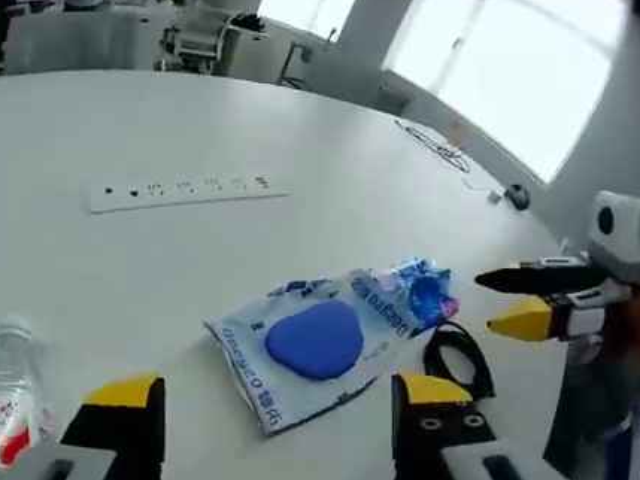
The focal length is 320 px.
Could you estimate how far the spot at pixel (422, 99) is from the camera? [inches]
91.6 in
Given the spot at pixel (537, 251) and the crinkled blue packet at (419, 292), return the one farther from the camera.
The spot at pixel (537, 251)
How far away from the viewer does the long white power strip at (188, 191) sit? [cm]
38.1 cm
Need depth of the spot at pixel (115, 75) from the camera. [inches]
23.4 in
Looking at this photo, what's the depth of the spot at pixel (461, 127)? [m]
1.684 m
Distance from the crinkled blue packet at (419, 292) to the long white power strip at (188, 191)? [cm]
34.0 cm
